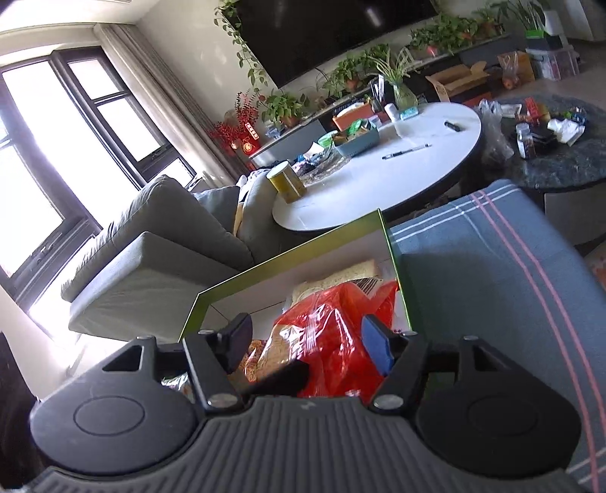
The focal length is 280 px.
I'm wondering how far the surface at (332, 173) is from the surface at (459, 329). Round it. Answer in a sentence. Answer: In the real scene, the surface at (459, 329) and the surface at (332, 173) are separated by 76 cm, point to point.
How far does the camera sit from the surface at (478, 60)? Round it. Answer in a sentence. Answer: In this image, the depth of the surface at (478, 60) is roughly 156 cm.
Which one is more distant from the lens: the surface at (459, 329) or the surface at (332, 173)? Answer in a sentence. Answer: Between the surface at (459, 329) and the surface at (332, 173), the one lying at greater depth is the surface at (332, 173).
camera distance: the surface at (87, 95) less than the surface at (69, 197)? Reply YES or NO. Answer: NO
how far apart the surface at (306, 344) and the surface at (478, 60)
Round it. Answer in a sentence. Answer: The vector from the surface at (306, 344) to the surface at (478, 60) has a length of 254 cm.
Compute the depth of the surface at (306, 344) in camera coordinates. Round it. Answer in a sentence. Answer: From the lens, the surface at (306, 344) is about 16 cm away.
Camera-to-surface at (238, 336) range? Round it. Answer in a sentence. Answer: The z-distance from the camera to the surface at (238, 336) is 11 cm.
